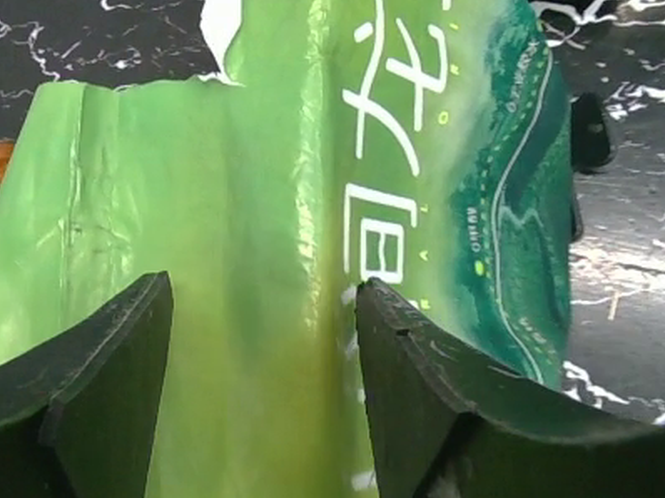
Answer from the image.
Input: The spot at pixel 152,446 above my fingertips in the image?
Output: no
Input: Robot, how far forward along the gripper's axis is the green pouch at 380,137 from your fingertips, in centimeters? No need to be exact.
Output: approx. 4 cm
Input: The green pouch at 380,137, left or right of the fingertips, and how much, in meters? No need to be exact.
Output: 0.03 m to the right
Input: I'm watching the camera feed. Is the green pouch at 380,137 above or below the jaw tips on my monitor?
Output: above
